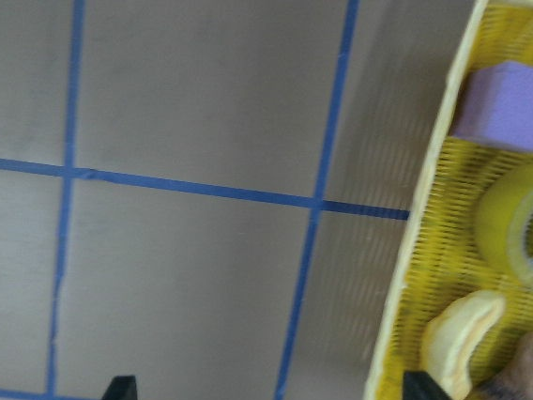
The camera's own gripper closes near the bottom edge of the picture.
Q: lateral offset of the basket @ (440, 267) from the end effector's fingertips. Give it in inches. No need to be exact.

Right by 8 in.

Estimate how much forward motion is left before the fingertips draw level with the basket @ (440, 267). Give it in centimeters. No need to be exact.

Approximately 27 cm.

